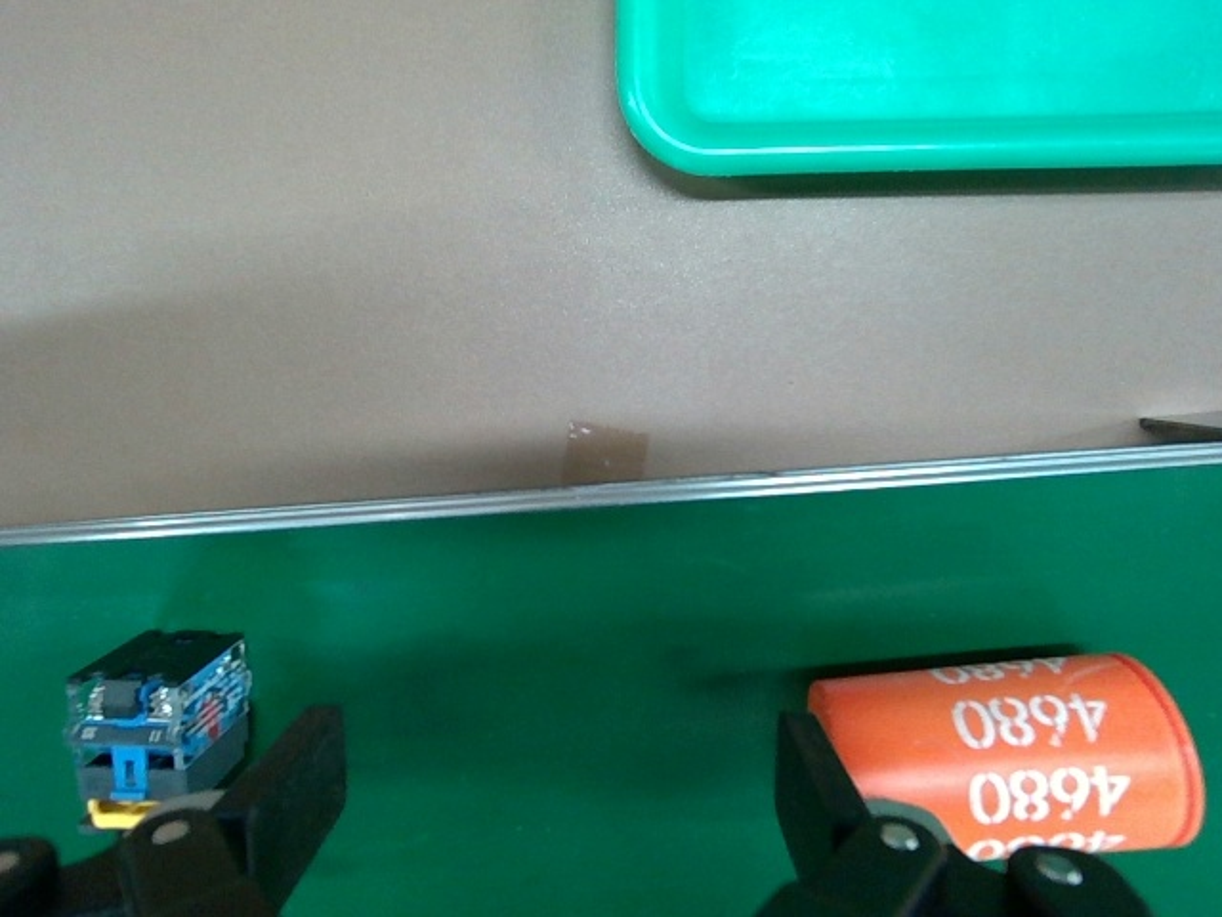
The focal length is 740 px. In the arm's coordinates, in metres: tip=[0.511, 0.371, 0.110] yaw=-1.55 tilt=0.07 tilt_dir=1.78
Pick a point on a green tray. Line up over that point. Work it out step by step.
Green tray: at (736, 86)
Where the gripper would land: (588, 649)
Offset right in the picture ≈ 0.048 m
Offset up in the picture ≈ 0.173 m
Picture right, in the arm's axes = (cos(yaw), sin(yaw)) = (cos(-1.55), sin(-1.55)) = (0.021, -1.000)
Picture up, in the arm's axes = (-sin(yaw), cos(yaw)) = (1.000, 0.021)
Move = offset right × picture right + offset up × picture up = 0.048 × (0.021, -1.000) + 0.173 × (1.000, 0.021) = (0.174, -0.044) m
Goal = tip + move = (0.511, 0.371) + (0.174, -0.044) = (0.685, 0.327) m
Distance to move = √(0.174² + (-0.044)²) = 0.179 m
Lined up before the move (within 0.02 m)? 0.179 ≥ 0.02, so no
